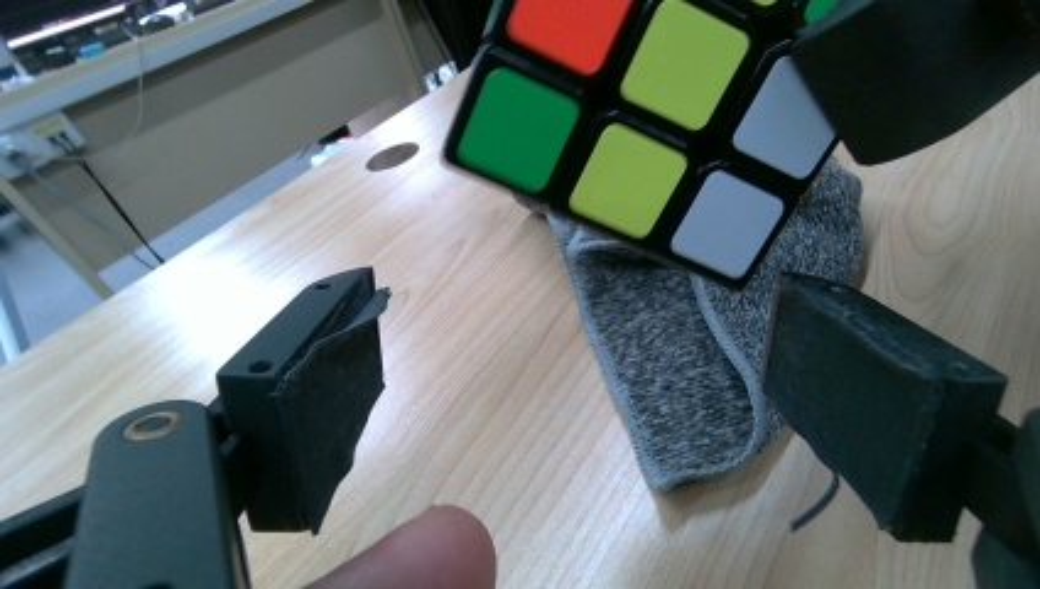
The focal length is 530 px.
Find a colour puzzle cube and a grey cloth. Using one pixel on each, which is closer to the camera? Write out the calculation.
Colour puzzle cube: pixel (641, 116), depth: about 8.7 cm
Grey cloth: pixel (678, 327), depth: about 22.0 cm
Compare the depths: 8.7 < 22.0
Closer to the camera: colour puzzle cube
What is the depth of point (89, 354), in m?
0.340
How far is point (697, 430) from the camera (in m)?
0.181
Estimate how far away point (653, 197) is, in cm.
9.2
